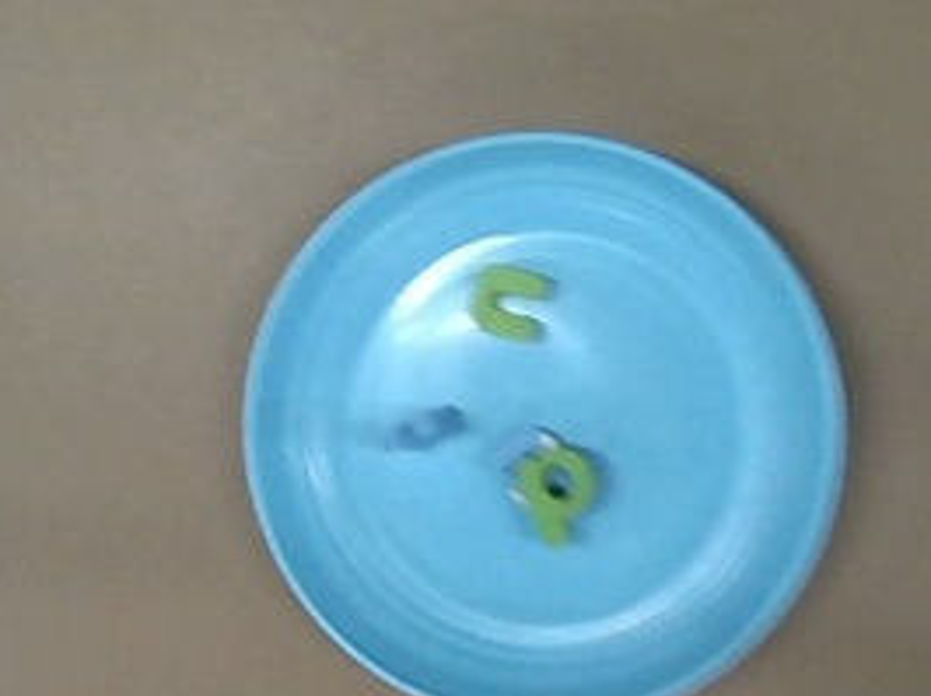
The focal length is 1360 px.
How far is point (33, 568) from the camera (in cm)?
53.3
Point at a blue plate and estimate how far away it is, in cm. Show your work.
Pixel: (544, 393)
Opposite edges: (246, 430), (845, 430)
Apparent span = 845 - 246 = 599 px
Real span: about 20.1 cm
Distance = focal length * real span / apparent span = 1360 * 20.1 / 599 = 45.6 cm
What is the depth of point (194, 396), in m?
0.505
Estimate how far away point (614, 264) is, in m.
0.455
